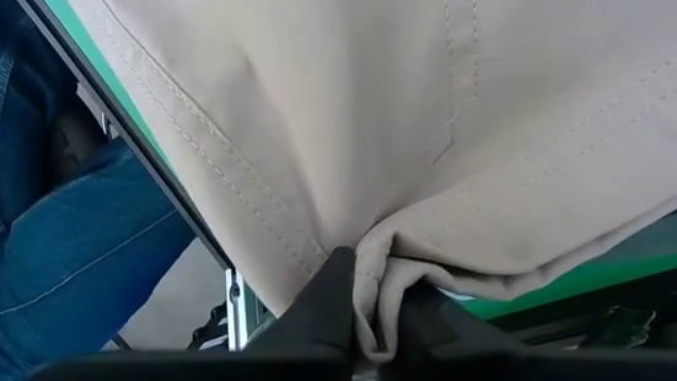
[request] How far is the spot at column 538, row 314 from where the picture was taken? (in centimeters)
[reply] 22.5
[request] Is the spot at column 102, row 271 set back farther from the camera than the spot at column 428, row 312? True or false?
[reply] True
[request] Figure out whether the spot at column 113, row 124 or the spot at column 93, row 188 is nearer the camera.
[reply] spot at column 113, row 124
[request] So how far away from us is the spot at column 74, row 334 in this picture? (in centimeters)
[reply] 52.8
